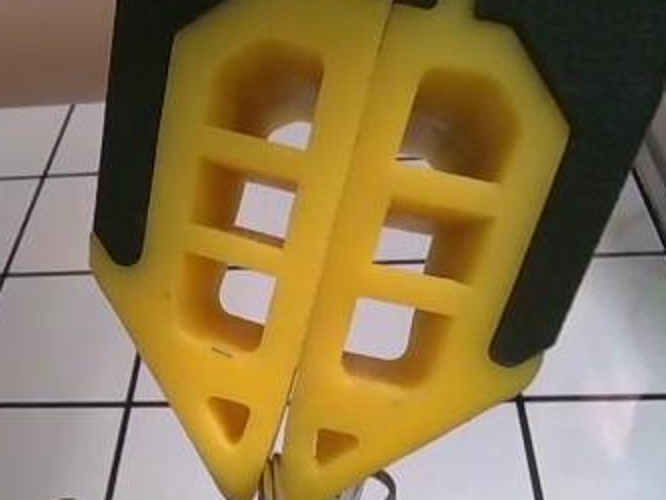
The point at (111, 155) appears at a camera distance of 0.081 meters.
Relative to the camera, the point at (661, 471) is deeper than the point at (177, 281) by 0.286 meters.
Of the two, the point at (423, 369) and the point at (73, 353), the one nearest the camera is the point at (423, 369).
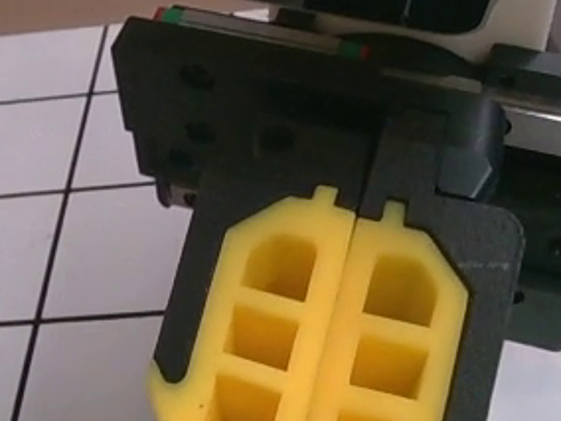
The point at (40, 8) appears at a camera distance of 0.676 meters.
Relative to the camera, the point at (172, 252) is deeper than the point at (348, 54) by 0.292 meters.
Of the two, the point at (295, 190) and the point at (133, 117), the one nearest the camera is the point at (295, 190).
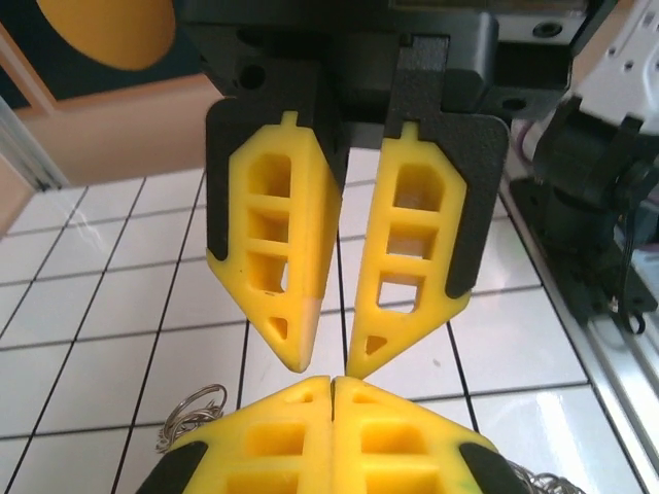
The point at (370, 276) appears at a camera distance of 0.095 meters.
Of the two, the point at (605, 62) and the point at (126, 236), the one nearest the camera is the point at (605, 62).
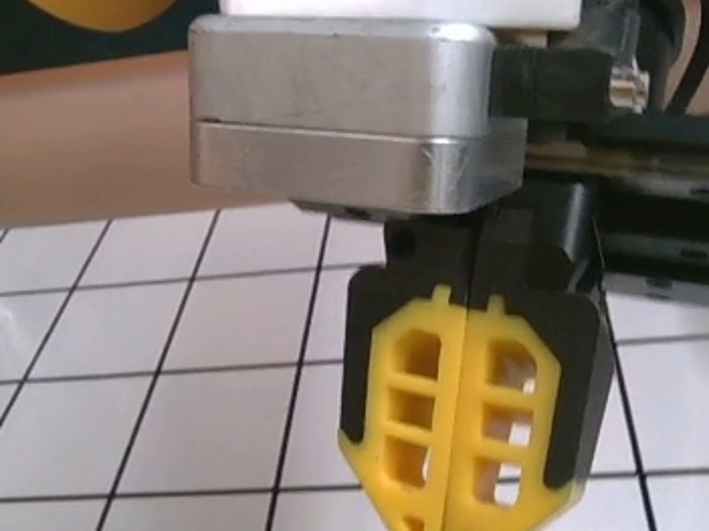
The point at (421, 332) appears at a camera distance of 0.164 meters.
Of the two, the point at (233, 493) and the point at (75, 289), the one nearest the camera is the point at (233, 493).
